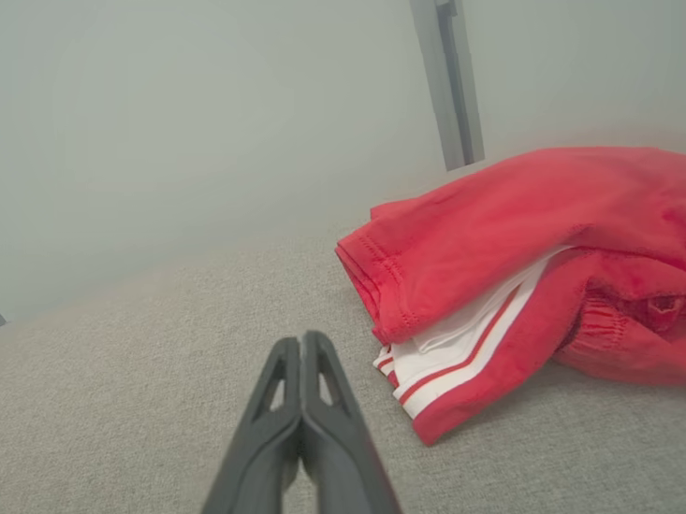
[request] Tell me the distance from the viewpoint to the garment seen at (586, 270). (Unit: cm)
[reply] 21.6 cm.
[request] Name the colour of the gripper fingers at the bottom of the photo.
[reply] Dark grey
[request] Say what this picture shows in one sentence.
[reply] The picture shows a gripper in front of a loosely folded red garment with white trim, resting on a grey surface.
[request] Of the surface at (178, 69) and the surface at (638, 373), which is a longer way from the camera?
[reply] The surface at (178, 69).
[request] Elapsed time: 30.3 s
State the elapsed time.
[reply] The elapsed time is 30.3 s.
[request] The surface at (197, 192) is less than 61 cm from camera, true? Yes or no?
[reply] No.
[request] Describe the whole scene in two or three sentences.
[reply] A crumpled red garment with white and red striped trim lies on a grey, fabric-like surface. A pale, plain backdrop rises behind it, with a grey vertical strip near the top. The dark grey fingers of a gripper reach in from the bottom edge.
